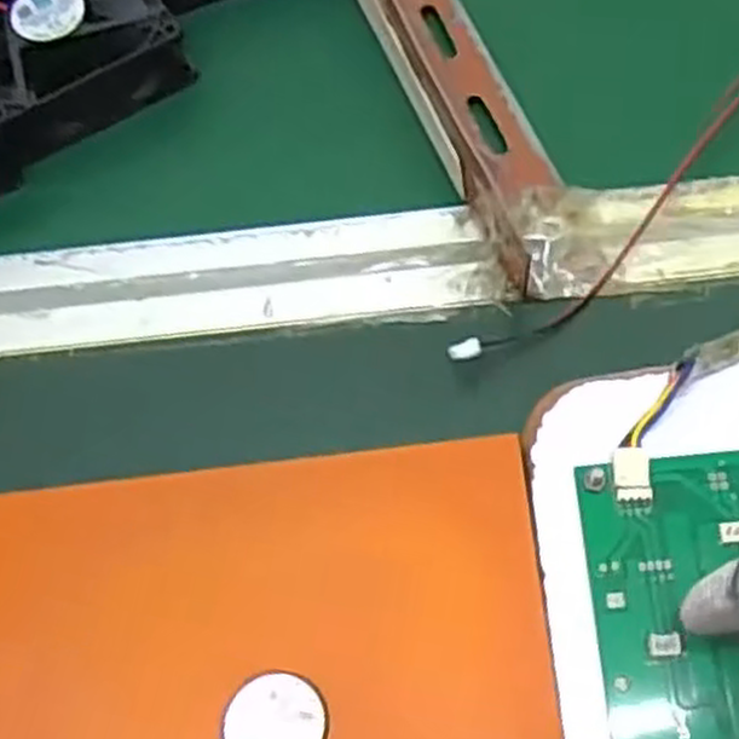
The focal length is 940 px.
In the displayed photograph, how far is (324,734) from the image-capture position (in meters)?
0.26

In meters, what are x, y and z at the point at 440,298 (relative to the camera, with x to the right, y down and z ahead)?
(0.027, -0.025, 0.344)

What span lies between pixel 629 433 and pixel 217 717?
0.492 ft

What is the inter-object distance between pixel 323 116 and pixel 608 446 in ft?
0.75

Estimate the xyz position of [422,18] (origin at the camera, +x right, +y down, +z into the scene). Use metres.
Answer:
(0.023, -0.140, 0.392)

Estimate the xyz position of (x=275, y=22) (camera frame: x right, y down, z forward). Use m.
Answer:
(-0.037, -0.143, 0.412)

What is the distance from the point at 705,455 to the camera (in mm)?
285

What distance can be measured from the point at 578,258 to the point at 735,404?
80 millimetres

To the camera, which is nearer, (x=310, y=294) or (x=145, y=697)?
(x=145, y=697)

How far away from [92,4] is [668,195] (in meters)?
0.24

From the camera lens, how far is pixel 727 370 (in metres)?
0.30

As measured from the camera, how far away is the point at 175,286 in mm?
354

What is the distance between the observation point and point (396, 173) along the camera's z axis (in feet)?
1.55

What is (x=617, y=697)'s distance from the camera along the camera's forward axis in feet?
0.85

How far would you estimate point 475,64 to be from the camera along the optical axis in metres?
0.39

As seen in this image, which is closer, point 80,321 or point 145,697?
point 145,697

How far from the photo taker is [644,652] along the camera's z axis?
0.26 meters

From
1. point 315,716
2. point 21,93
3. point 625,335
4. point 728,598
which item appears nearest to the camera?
point 728,598

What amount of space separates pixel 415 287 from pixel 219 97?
0.14m

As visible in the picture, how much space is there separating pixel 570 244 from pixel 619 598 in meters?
0.13

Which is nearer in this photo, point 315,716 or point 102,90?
point 315,716

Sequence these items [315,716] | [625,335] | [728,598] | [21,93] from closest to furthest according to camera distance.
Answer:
[728,598] → [315,716] → [625,335] → [21,93]

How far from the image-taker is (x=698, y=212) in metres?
0.35
